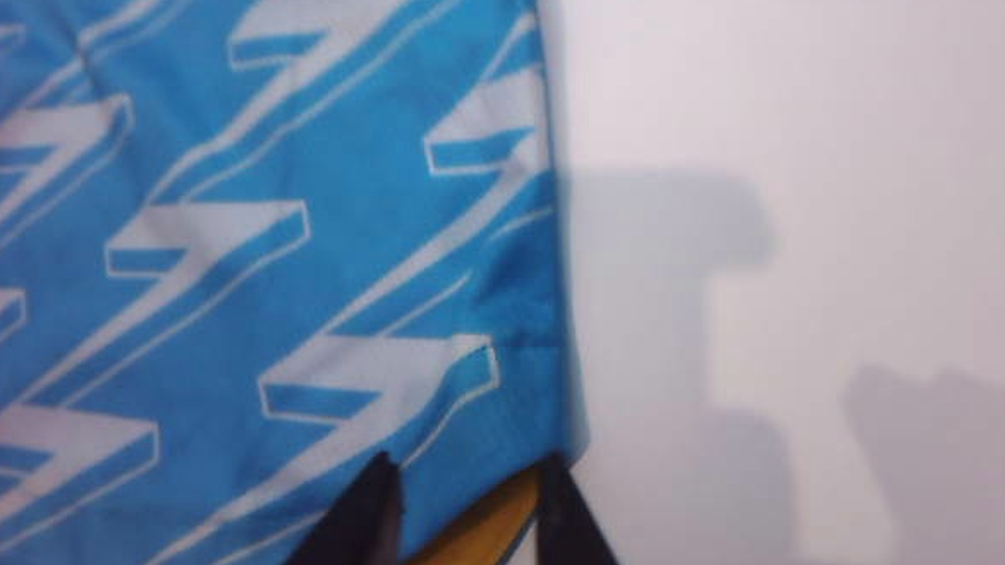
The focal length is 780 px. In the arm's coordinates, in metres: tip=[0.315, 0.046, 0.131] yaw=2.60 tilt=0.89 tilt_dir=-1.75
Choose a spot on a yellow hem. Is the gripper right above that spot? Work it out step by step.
Yellow hem: pixel (481, 540)
Spot straight below the gripper: (694, 440)
Offset right in the picture ~ -0.057 m
Offset up in the picture ~ -0.027 m
Picture right, in the arm's axes = (cos(yaw), sin(yaw)) = (cos(2.60), sin(2.60)) = (-0.857, 0.516)
Picture up, in the arm's axes = (-sin(yaw), cos(yaw)) = (-0.516, -0.857)
Move = offset right * picture right + offset up * picture up = -0.057 * (-0.857, 0.516) + (-0.027) * (-0.516, -0.857) = (0.063, -0.006) m
Goal = tip + move = (0.315, 0.046) + (0.063, -0.006) = (0.378, 0.040) m
Length of the move = sqrt(0.063**2 + (-0.006)**2) = 0.063 m
Lined up (within 0.02 m)? 0.063 >= 0.02, so no
